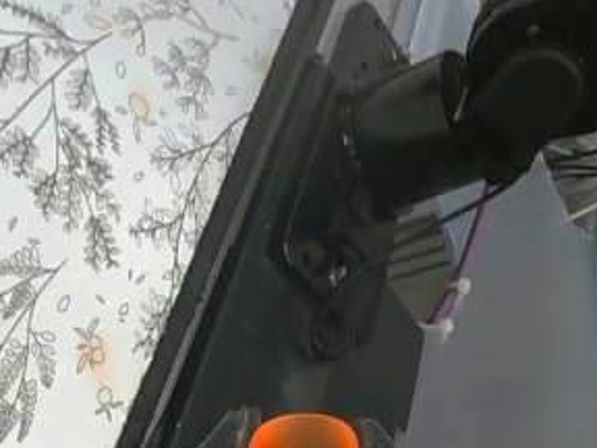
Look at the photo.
Q: Looking at this photo, is the spot at (287, 401) or the spot at (452, 274) farther from where the picture was taken?
A: spot at (452, 274)
Q: What distance separates the spot at (243, 305) from the camera? (in millimeters) Number only.
A: 310
Q: How far away does the spot at (189, 407) sit from the point where this was shot? (in millimeters) Number only.
A: 271
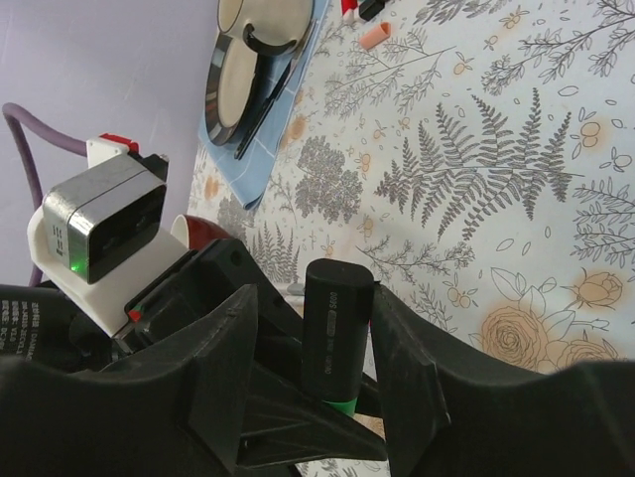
Q: Looking at this photo, is the spot at (187, 105) or the spot at (512, 320) farther from where the picture was taken?
A: spot at (187, 105)
Q: What distance separates the spot at (132, 331) from the camera? (in millimeters) Number only.
A: 164
Q: How far away does the spot at (293, 283) sit from the point where this was shot? (in millimeters) Number only.
A: 434
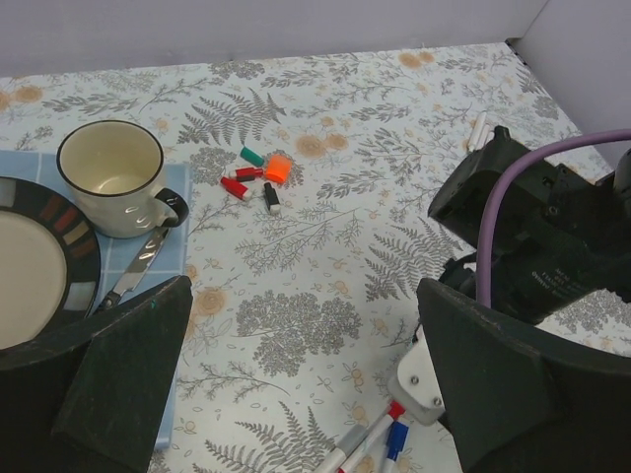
Q: Looking at this photo, is the spot at (574, 35) or the spot at (60, 277) farther from where the picture was taken?
A: spot at (574, 35)
Q: What distance separates the spot at (252, 106) from the camera? (in millimeters) Number only.
A: 536
Q: How far away does the spot at (74, 276) sit from the point where this was shot? (in millimeters) Number only.
A: 356
